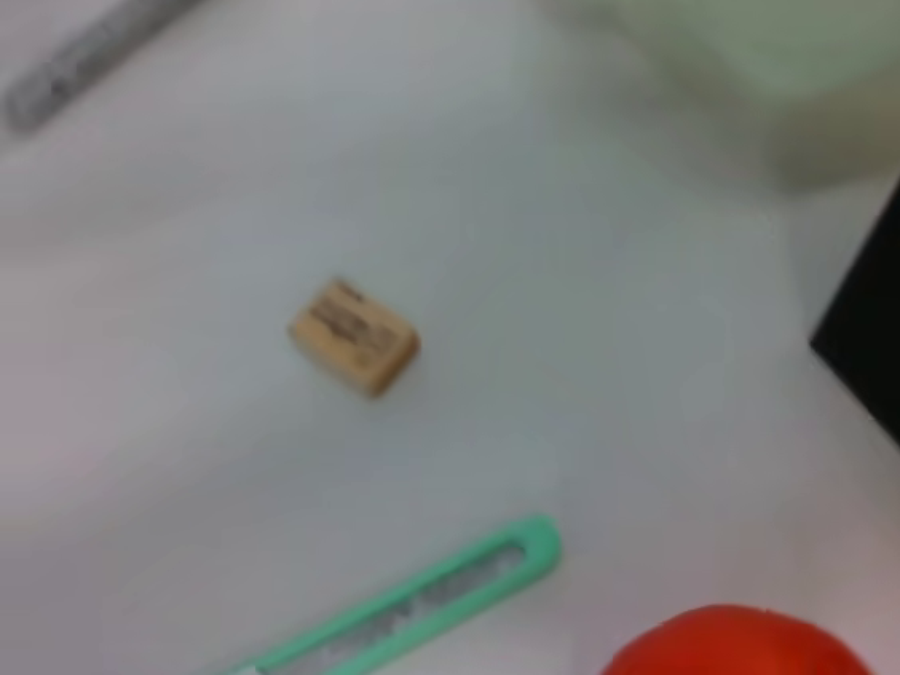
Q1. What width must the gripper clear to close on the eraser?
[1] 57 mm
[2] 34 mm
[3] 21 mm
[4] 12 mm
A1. [2] 34 mm

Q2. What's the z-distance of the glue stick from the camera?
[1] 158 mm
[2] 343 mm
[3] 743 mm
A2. [2] 343 mm

